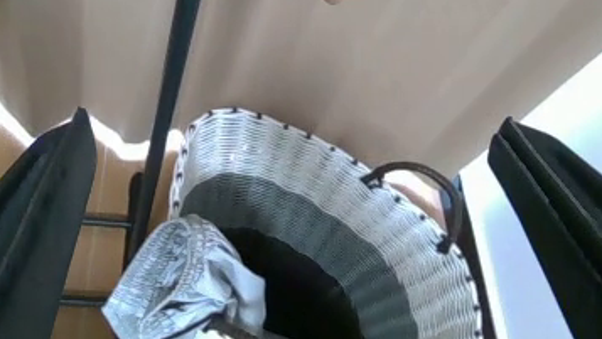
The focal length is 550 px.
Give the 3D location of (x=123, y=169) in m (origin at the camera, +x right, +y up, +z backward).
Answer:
(-0.345, 0.000, -1.049)

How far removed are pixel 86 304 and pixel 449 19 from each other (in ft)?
2.53

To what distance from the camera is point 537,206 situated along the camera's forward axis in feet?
0.53

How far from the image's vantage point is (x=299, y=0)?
0.84 metres

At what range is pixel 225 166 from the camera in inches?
30.74

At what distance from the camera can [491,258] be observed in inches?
44.66

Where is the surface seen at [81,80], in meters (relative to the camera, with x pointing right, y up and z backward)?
(-0.383, 0.157, -0.931)

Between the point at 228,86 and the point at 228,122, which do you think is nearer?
the point at 228,122

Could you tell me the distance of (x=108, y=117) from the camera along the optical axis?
102.9cm

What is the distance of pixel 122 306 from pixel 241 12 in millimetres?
483

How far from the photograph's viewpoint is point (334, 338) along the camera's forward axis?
38.93 inches

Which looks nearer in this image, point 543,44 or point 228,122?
point 228,122

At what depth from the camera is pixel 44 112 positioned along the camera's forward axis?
982 mm

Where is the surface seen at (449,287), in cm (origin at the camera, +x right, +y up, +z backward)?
(20.3, -16.1, -76.4)

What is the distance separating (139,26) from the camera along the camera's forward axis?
0.83 m

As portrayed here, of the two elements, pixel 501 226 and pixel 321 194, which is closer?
pixel 321 194

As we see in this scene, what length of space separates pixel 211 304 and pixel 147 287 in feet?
0.24

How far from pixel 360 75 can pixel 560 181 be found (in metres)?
0.88

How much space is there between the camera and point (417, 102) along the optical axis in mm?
1081

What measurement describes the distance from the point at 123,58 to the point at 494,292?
2.754 ft

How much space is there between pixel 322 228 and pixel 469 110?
1.405ft
